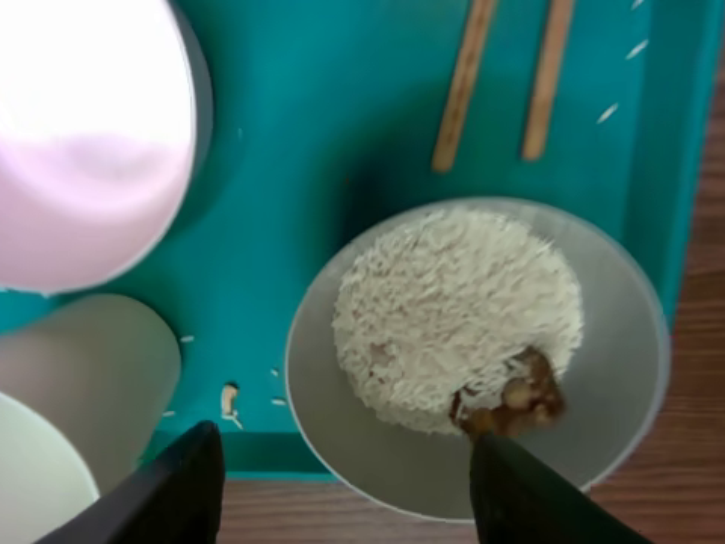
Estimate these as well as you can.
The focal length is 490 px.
Operator: Along the viewing direction, how far away is the point at (311, 277) in centimeters? No need to be exact.
Robot: About 20 centimeters.
Operator: Checking: how far is the point at (316, 35) from my camera right now in centimeters? No need to be exact.
Robot: About 17 centimeters.
Operator: Tell which is farther away: the point at (425, 182) or the point at (493, 510).
Robot: The point at (425, 182).
Operator: The point at (437, 43) — depth in centimeters? No need to be exact.
Robot: About 17 centimeters.
Operator: what is distance of the point at (299, 339) to the camera
In centimeters, please. No need to be exact.
Robot: About 18 centimeters.
Operator: So how far away from us is the point at (521, 384) in this picture in centimeters? No need to be exact.
Robot: About 19 centimeters.
Operator: Distance between the point at (493, 510) and the point at (299, 339) please
In centimeters, please. No need to be exact.
Robot: About 11 centimeters.
